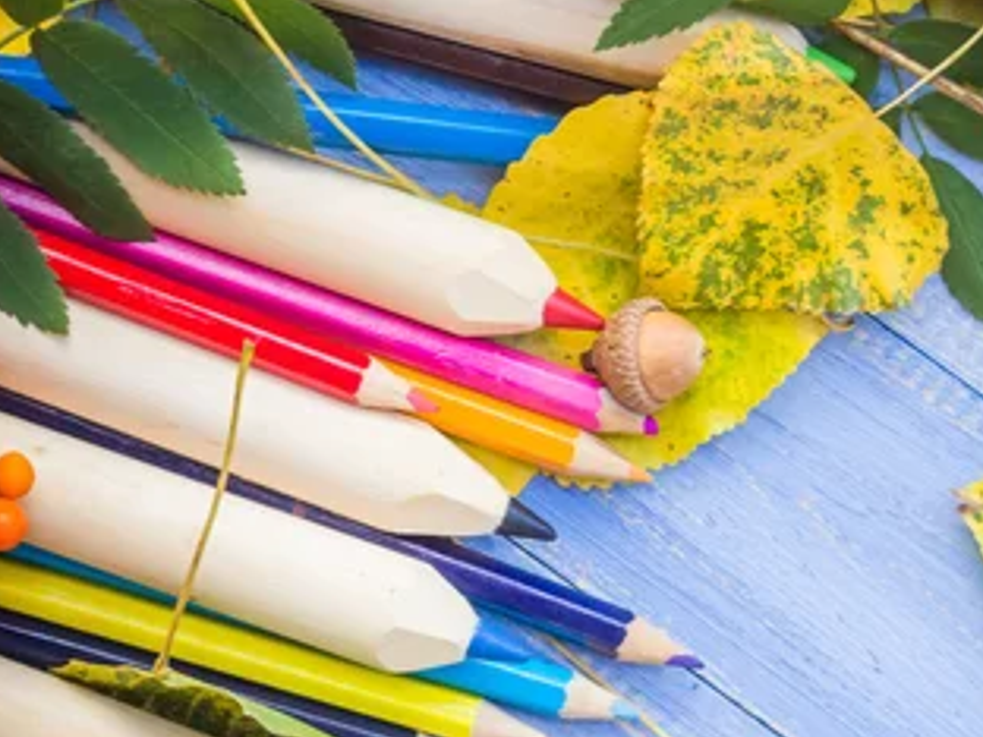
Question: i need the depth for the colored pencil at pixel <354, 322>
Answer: It's roughly 566 millimeters from the lens.

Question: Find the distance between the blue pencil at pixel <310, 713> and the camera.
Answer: The depth is 566 millimeters.

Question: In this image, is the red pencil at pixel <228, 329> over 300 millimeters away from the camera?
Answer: yes

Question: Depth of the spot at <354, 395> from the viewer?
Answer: Somewhere near 559 millimeters.

